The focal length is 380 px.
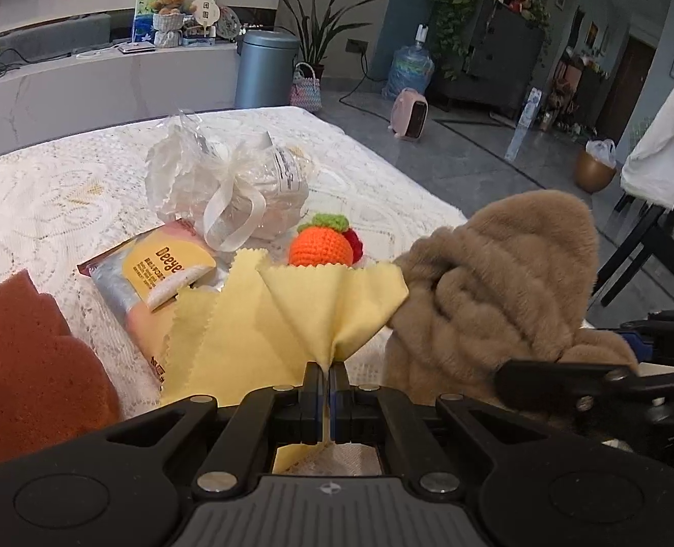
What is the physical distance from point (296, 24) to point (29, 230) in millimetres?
1934

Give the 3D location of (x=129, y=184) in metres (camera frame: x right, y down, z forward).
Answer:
(-0.183, -0.080, 0.295)

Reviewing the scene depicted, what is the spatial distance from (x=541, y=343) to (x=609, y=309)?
1.271 meters

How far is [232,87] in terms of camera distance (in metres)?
1.510

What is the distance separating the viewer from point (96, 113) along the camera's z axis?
1.196m

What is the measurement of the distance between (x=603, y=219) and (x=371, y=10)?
178.9cm

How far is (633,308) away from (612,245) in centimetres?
50.0

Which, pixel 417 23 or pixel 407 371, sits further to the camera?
pixel 417 23

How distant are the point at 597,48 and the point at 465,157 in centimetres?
412.5

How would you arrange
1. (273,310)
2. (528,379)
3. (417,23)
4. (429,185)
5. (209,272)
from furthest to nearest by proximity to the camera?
(417,23), (429,185), (209,272), (273,310), (528,379)

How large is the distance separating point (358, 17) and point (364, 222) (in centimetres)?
213.0

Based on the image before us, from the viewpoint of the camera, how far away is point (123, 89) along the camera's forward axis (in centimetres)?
121.1

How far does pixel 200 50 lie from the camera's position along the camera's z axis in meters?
1.305

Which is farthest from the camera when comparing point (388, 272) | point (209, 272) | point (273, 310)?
point (209, 272)

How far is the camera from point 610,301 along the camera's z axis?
1.027m

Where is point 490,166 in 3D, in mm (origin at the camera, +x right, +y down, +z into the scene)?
(772, -542, 1758)

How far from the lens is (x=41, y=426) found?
0.383ft

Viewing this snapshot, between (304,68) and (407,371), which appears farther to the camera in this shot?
(304,68)

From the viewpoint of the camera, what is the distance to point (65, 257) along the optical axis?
0.708 feet

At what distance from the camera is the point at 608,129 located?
3.976 m

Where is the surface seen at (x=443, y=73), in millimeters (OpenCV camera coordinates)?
(724, -1360, 2257)

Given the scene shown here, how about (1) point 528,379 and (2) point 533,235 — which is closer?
(1) point 528,379

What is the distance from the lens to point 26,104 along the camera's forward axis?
37.91 inches
